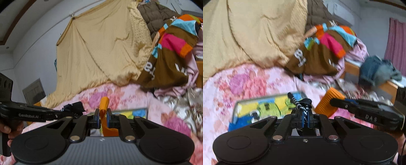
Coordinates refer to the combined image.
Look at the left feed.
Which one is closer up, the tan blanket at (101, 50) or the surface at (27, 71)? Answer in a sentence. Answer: Of the tan blanket at (101, 50) and the surface at (27, 71), nearest the camera position is the tan blanket at (101, 50).
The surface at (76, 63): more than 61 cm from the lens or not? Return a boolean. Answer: True
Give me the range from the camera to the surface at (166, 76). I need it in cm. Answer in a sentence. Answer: From where the picture was taken, the surface at (166, 76) is about 34.1 cm away.
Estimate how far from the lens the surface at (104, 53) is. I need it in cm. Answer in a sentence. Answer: The distance between the lens and the surface at (104, 53) is 88.0 cm.
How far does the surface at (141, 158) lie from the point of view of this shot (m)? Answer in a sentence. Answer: Along the camera's viewing axis, the surface at (141, 158) is 0.035 m out.
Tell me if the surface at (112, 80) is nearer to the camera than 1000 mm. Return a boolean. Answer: True
